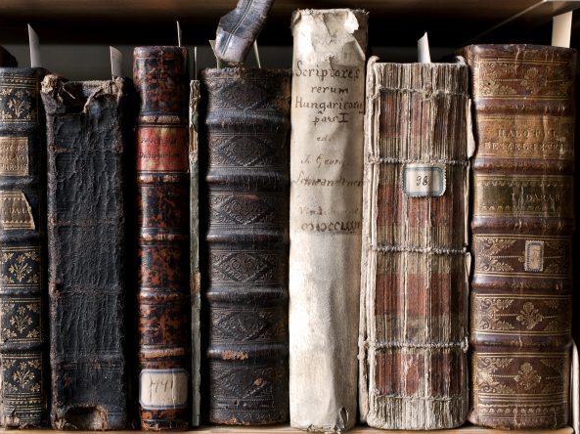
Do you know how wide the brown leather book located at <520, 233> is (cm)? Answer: Maybe 5.4 centimeters.
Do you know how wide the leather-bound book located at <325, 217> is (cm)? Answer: Maybe 4.0 centimeters.
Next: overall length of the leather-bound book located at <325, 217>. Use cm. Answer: Around 23.4 centimeters long.
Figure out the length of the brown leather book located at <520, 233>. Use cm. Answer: I'd put the brown leather book located at <520, 233> at 21.3 centimeters.
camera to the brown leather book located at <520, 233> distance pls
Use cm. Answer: It's about 57.7 centimeters away.
